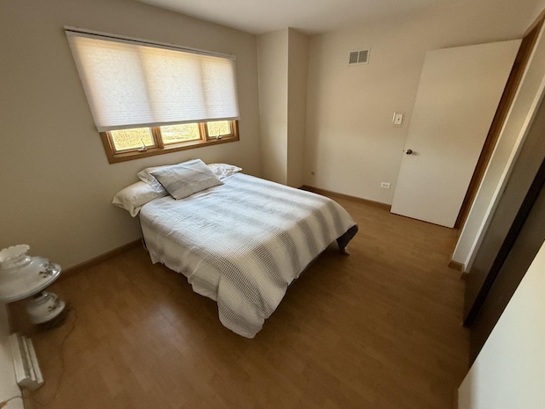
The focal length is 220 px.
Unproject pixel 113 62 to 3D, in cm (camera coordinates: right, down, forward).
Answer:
(-138, -124, 190)

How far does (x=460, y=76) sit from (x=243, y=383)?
3176mm

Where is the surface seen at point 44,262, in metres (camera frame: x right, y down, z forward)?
(-1.58, 0.40, 1.53)

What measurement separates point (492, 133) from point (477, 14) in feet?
3.66

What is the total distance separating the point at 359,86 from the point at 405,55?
548mm

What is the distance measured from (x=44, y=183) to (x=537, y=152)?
323 cm

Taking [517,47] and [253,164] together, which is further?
[253,164]

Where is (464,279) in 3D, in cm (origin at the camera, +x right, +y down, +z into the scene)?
(166, 64, 190)

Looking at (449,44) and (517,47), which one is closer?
(517,47)

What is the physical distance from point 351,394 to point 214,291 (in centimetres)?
93

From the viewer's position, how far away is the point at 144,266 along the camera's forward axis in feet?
7.02

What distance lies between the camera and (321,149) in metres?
3.50

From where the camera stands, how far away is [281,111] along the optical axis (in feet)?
10.2

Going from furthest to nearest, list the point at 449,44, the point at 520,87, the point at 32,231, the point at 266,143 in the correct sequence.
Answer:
1. the point at 266,143
2. the point at 449,44
3. the point at 32,231
4. the point at 520,87

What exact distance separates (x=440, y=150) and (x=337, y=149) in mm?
1285

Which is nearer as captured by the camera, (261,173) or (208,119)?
(208,119)

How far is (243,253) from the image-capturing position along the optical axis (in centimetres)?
137

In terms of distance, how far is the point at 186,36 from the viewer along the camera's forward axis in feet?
7.62

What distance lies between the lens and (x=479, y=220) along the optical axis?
1.80 metres

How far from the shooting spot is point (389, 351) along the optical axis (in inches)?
53.9

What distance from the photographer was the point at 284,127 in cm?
318

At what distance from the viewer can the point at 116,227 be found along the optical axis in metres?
2.26

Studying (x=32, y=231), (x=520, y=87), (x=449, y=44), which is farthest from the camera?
(x=449, y=44)
